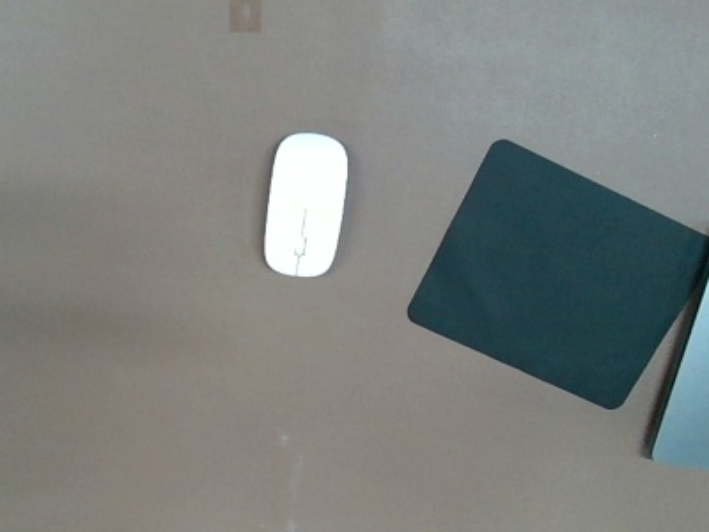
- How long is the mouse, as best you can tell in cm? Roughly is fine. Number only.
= 11
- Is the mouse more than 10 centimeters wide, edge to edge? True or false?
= False
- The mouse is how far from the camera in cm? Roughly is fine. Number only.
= 53
